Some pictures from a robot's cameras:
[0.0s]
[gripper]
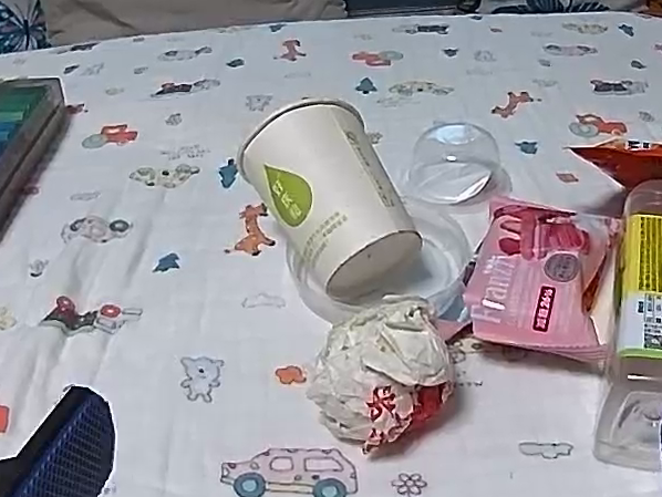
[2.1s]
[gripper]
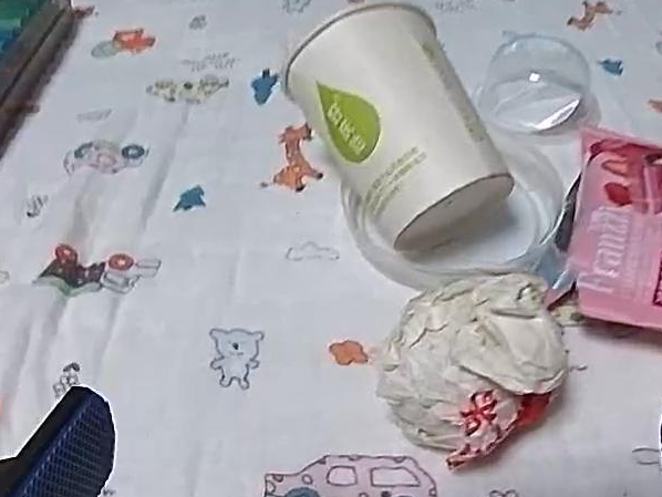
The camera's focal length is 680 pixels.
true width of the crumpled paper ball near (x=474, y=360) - 57 millimetres
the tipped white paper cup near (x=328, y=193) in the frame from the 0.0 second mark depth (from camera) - 317 millimetres
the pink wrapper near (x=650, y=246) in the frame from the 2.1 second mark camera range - 238 millimetres
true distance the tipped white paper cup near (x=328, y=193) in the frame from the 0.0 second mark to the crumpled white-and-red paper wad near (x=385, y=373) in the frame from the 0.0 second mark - 102 millimetres
